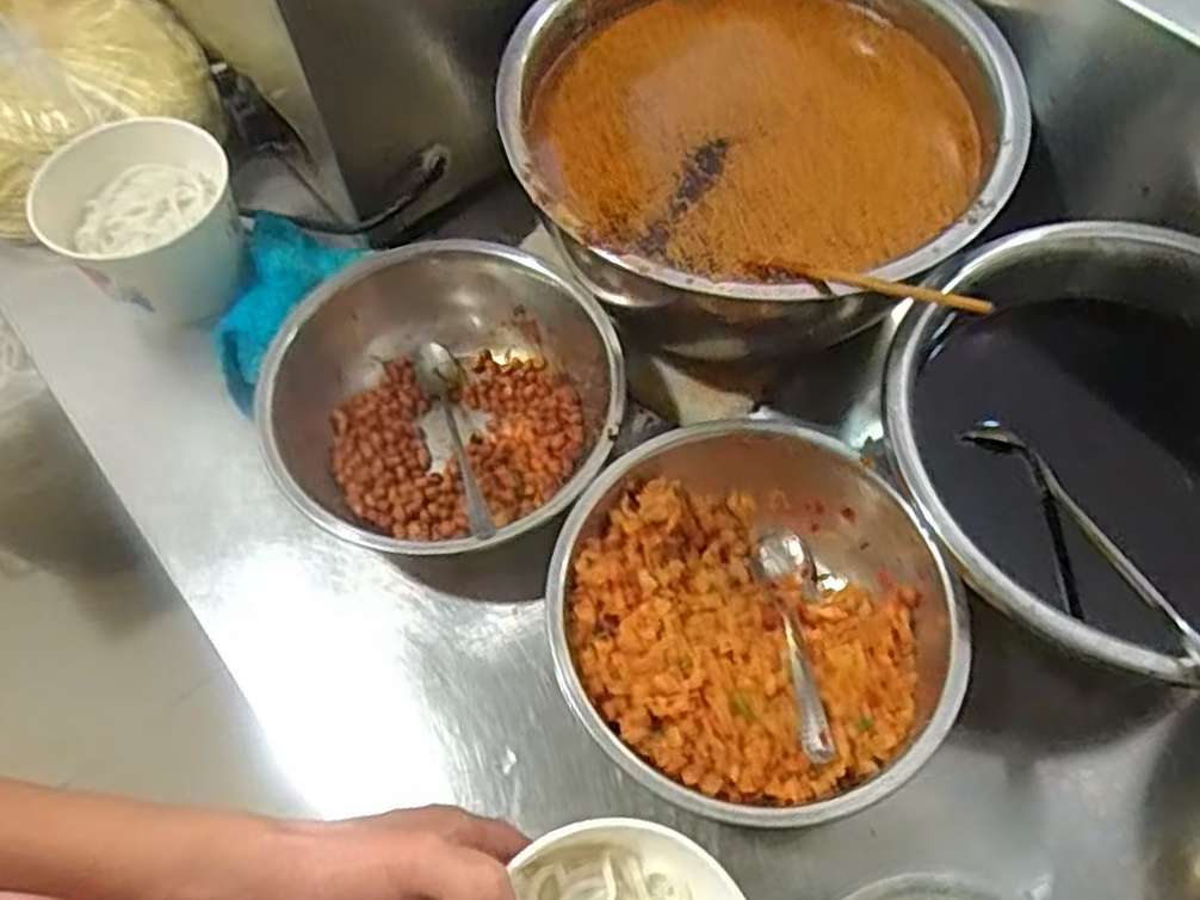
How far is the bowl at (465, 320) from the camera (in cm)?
55.8
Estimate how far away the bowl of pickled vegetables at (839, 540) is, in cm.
49.3
